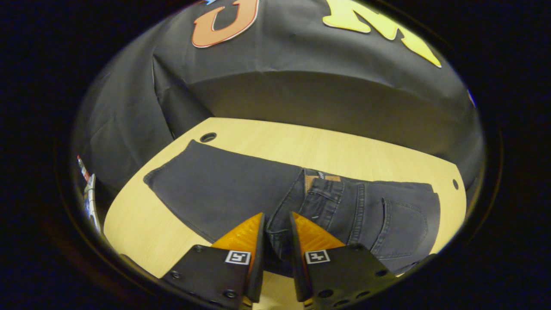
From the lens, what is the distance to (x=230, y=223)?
16.1 cm

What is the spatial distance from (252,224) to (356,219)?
0.129 meters

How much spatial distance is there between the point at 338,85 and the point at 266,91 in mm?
184

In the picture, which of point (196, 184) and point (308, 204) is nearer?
point (308, 204)

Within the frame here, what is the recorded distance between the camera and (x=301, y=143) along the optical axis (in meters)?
0.329

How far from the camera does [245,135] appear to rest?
1.211ft

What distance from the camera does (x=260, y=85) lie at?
31.9 centimetres

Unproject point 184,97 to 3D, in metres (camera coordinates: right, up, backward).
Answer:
(-0.382, 0.284, -0.425)

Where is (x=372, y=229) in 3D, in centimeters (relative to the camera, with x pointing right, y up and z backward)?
(12.3, -10.3, -12.4)

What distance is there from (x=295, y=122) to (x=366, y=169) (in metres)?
0.248

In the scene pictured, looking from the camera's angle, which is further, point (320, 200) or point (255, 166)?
point (255, 166)

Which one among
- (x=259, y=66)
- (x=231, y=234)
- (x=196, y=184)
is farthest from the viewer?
(x=259, y=66)

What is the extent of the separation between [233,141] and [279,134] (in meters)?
0.125

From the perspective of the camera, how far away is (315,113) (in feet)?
1.139

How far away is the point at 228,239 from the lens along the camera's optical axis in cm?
8.7

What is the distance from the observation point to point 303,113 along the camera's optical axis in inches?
14.23

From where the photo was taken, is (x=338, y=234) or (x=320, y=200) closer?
(x=338, y=234)

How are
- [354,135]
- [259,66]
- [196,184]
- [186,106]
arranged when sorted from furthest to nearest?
[186,106]
[354,135]
[259,66]
[196,184]

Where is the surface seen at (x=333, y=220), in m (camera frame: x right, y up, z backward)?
(0.071, -0.088, -0.147)

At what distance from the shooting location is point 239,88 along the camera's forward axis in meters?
0.344

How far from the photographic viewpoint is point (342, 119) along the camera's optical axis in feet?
1.080

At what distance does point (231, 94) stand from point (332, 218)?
435 millimetres

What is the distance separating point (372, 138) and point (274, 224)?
1.208 feet
